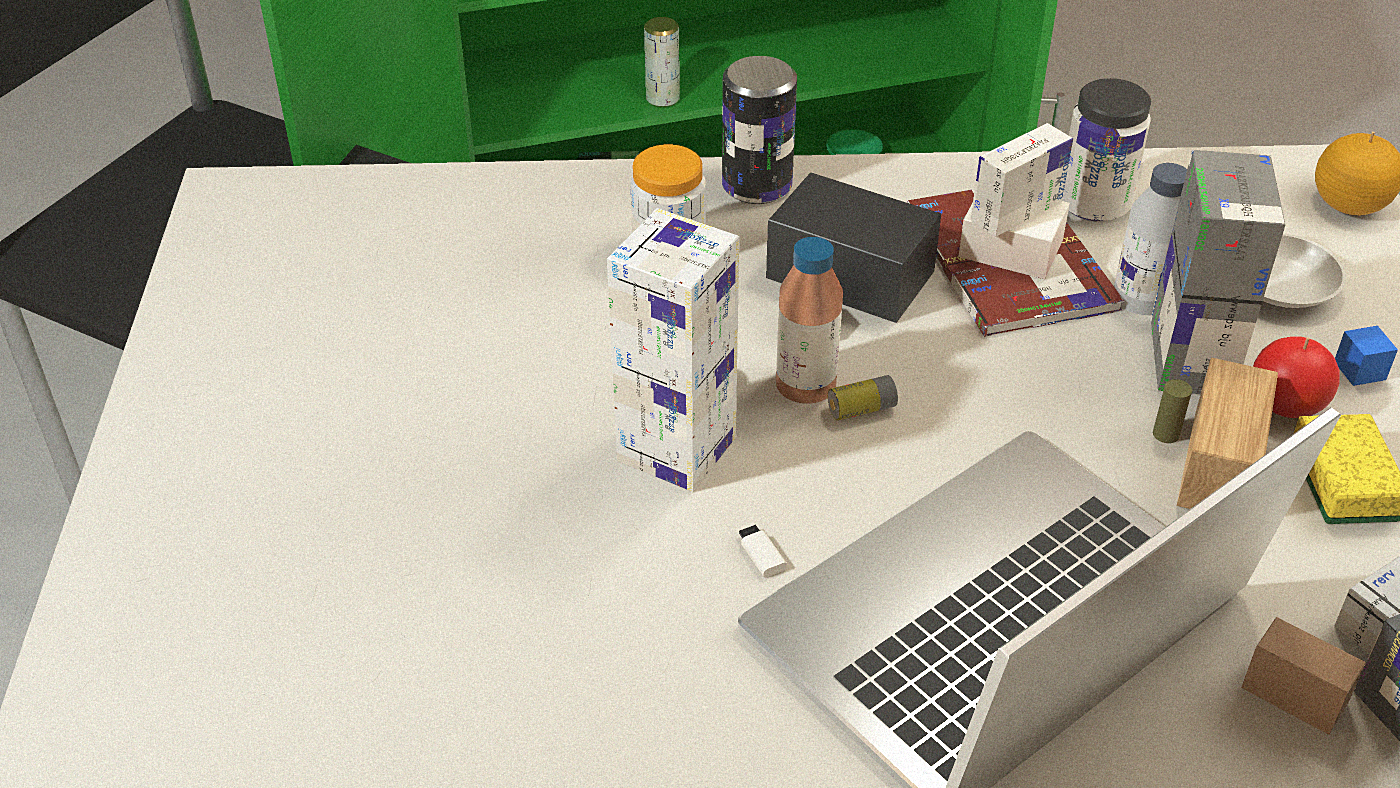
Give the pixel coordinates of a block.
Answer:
[1365,355]

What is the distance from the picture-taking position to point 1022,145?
1361 millimetres

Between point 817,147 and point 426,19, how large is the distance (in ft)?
2.903

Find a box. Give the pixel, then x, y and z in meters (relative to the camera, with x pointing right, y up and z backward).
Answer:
(674,346), at (-0.018, 0.033, -1.142)

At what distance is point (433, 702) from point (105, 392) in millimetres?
1550

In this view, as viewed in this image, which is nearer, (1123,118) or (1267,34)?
(1123,118)

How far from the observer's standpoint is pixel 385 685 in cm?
110.1

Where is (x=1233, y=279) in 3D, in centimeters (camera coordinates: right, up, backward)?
(40.4, 8.7, -123.1)

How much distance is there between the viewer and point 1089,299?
1.383 m

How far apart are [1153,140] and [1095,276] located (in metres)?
1.643

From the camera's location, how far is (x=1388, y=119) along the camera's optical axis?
2986 mm

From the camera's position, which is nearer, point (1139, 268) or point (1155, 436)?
point (1155, 436)

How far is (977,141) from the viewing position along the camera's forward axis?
275.6 cm

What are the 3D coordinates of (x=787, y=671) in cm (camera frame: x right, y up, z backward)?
(5.9, -18.8, -109.8)

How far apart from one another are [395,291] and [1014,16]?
52.19 inches

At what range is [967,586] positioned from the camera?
1.147 metres

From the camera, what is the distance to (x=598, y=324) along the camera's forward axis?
54.23 inches

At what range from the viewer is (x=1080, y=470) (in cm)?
123.2

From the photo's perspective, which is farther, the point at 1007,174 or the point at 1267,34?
the point at 1267,34
